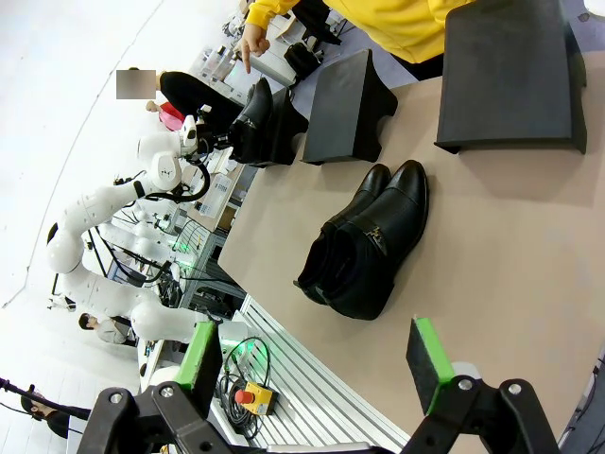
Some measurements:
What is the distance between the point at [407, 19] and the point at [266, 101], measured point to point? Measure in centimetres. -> 50.0
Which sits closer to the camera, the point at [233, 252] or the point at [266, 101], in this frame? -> point at [266, 101]
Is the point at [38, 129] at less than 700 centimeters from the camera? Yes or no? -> yes
